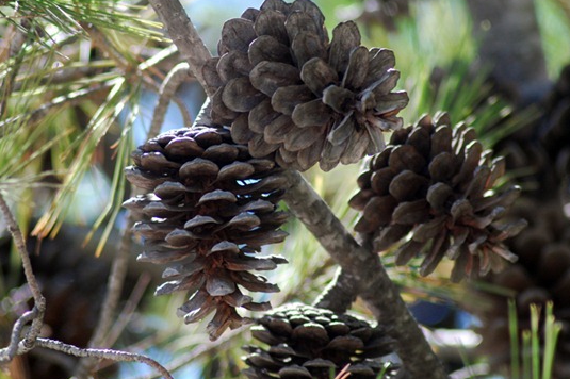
* **Euclidean distance the gray pine cone at pixel (208,220) to the cluster of pine cones at pixel (247,186):** 2 cm
* **distance from camera to point (222,95):** 48 cm
* **the thin twig at pixel (127,243) camera range:** 62 cm
* **depth at the cluster of pine cones at pixel (247,186):** 48 cm
* **dist point (222,95) to the thin twig at pixel (127,243):** 16 cm
* **the gray pine cone at pixel (208,220) camera range:** 47 cm
* **point (176,155) distance from viewpoint:** 48 cm
* **point (186,244) camera range:** 48 cm
